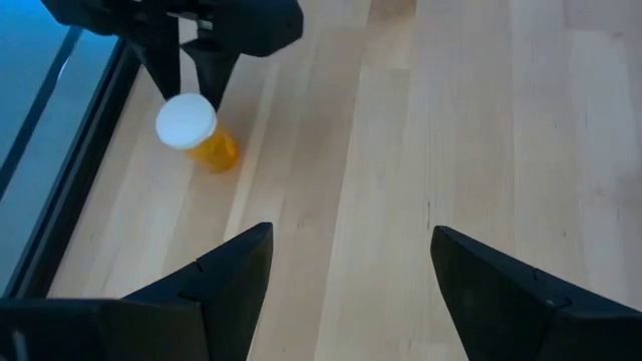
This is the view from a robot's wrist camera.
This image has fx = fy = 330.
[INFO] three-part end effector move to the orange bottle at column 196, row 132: 11 cm to the left; 1 cm up; 14 cm forward.
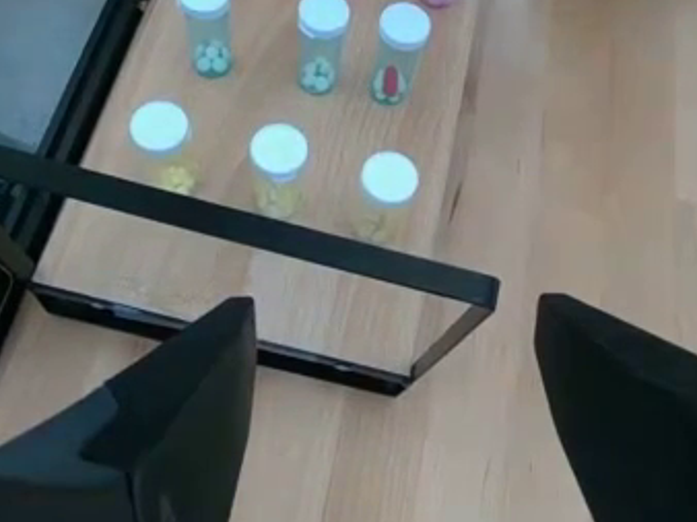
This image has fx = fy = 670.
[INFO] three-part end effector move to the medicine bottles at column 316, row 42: 3 cm to the left; 2 cm up; 27 cm forward.
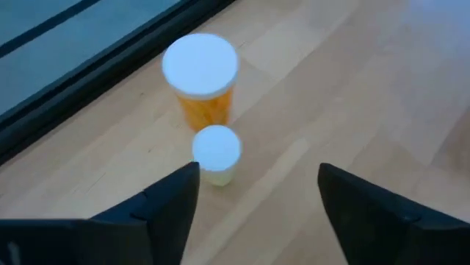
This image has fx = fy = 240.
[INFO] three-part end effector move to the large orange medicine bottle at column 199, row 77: 3 cm to the left; 4 cm up; 5 cm forward.
